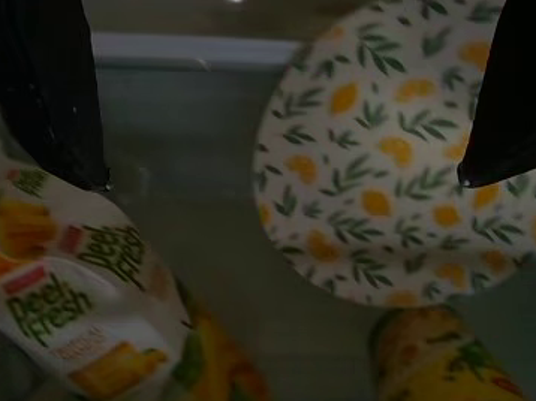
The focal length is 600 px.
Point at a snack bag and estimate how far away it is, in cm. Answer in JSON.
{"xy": [53, 262], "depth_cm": 18.6}
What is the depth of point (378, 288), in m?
0.244
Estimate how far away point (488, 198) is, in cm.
22.6
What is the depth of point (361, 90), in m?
0.203
